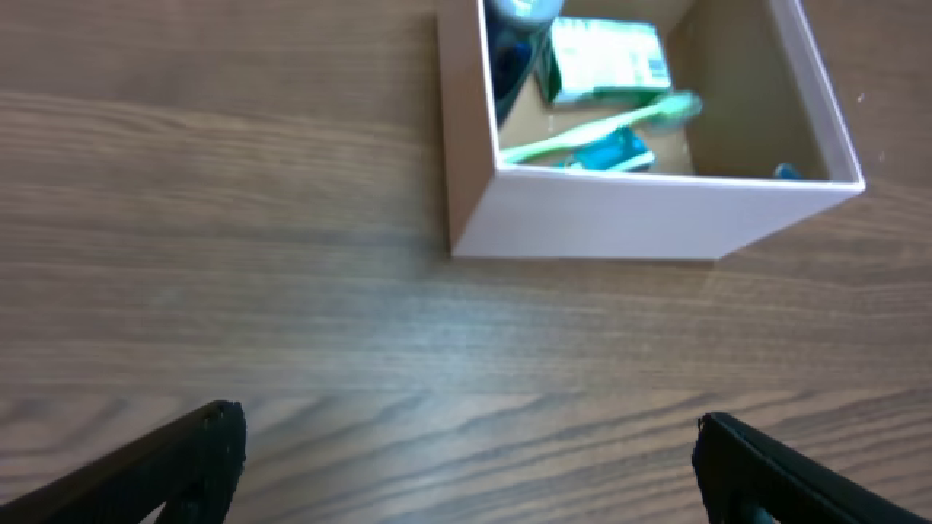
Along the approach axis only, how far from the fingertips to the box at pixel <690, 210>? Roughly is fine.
6 inches.
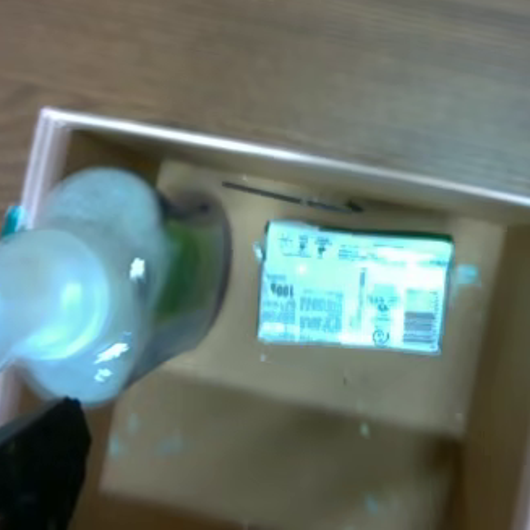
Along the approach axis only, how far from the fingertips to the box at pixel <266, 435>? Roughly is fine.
5 inches.
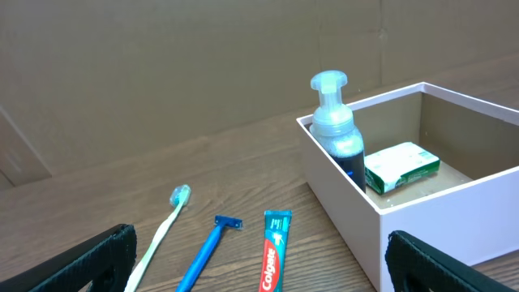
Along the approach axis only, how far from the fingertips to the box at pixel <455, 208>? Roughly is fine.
3 inches.
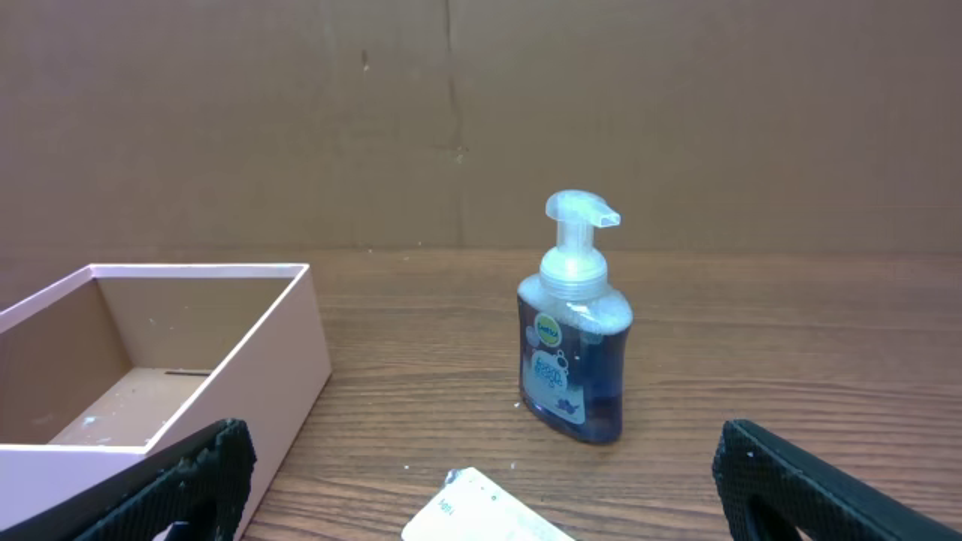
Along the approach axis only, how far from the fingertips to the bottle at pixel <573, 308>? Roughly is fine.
8 inches.
